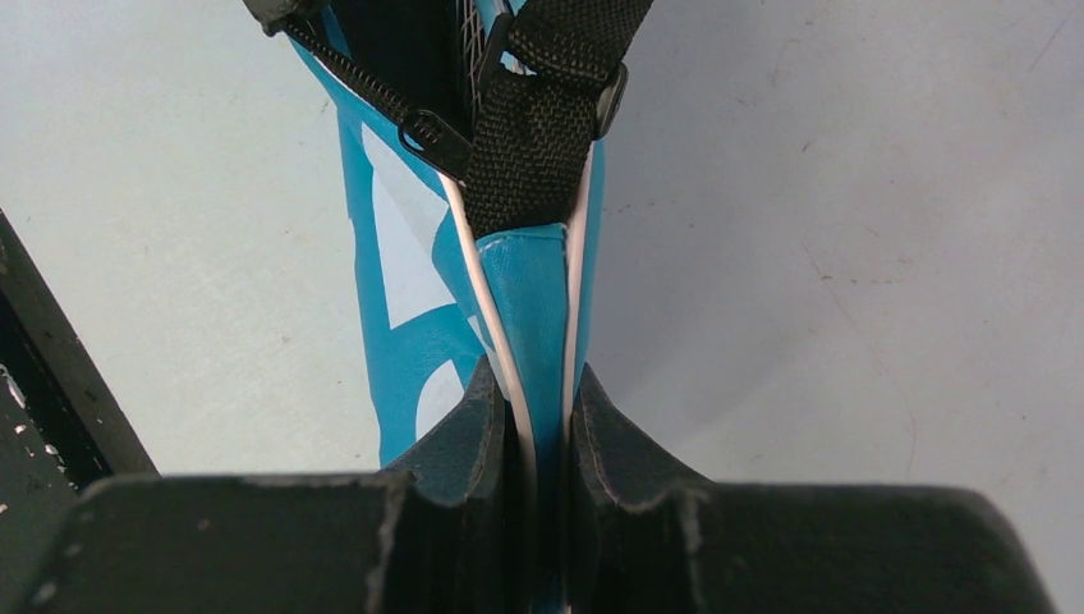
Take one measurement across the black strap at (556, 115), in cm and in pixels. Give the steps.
Physical size ≈ 2.0 cm
Endpoints: (486, 89), (596, 131)
Size in the image = √((596 − 486)² + (131 − 89)²) = 118 px
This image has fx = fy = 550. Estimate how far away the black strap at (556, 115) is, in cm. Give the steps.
Distance from the camera = focal length × physical size / size in the image = 550 × 2.0 / 118 = 9.3 cm
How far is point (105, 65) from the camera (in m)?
0.296
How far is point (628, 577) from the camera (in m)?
0.054
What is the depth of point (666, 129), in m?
0.350
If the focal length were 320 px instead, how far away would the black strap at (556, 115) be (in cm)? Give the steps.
Distance from the camera = focal length × physical size / size in the image = 320 × 2.0 / 118 = 5.4 cm
